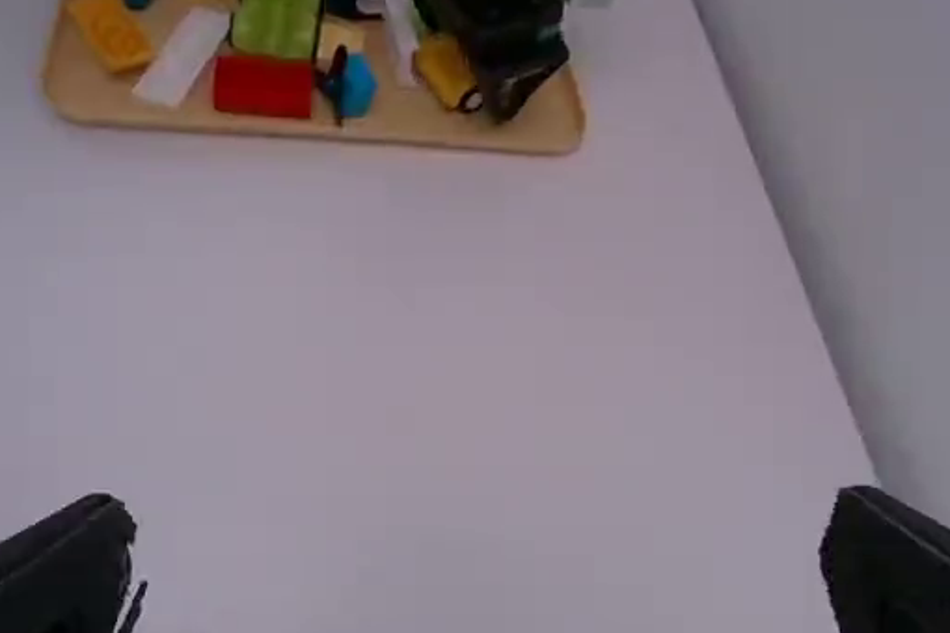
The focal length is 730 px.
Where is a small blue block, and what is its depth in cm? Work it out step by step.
Pixel: (356, 79)
Endpoints: (357, 119), (362, 56)
Size in the image = sqrt((362 - 357)^2 + (119 - 56)^2) = 63 px
Physical size: about 4.3 cm
Depth = focal length * physical size / size in the image = 730 * 4.3 / 63 = 49.8 cm
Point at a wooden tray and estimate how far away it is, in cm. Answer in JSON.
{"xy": [92, 97], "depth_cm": 47.2}
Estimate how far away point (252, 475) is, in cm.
37.8
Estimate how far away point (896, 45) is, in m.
0.497
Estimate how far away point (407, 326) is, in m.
0.445
